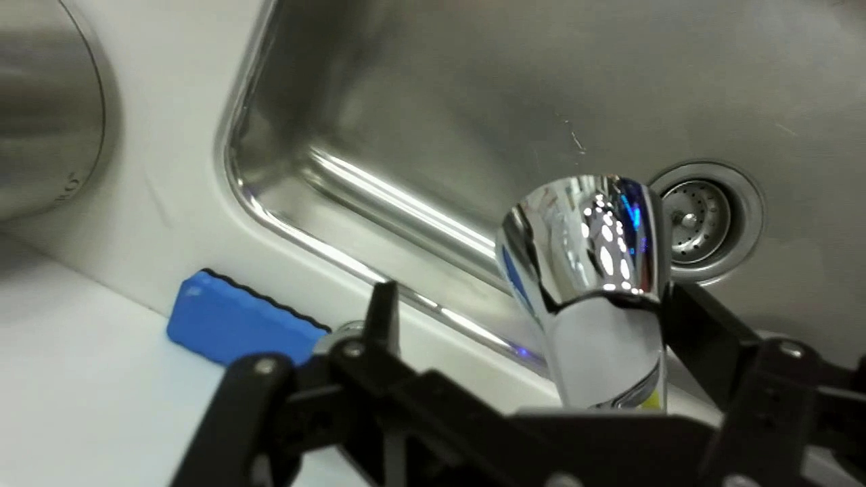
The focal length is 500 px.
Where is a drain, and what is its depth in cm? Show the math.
Location: (711, 197)
Opposite edges: (698, 161), (725, 272)
Size in the image = sqrt((725 - 698)^2 + (272 - 161)^2) = 114 px
Actual size: about 10.9 cm
Distance from the camera = focal length * actual size / size in the image = 500 * 10.9 / 114 = 47.8 cm
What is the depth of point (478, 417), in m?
0.086
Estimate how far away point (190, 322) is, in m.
0.348
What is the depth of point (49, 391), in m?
0.293
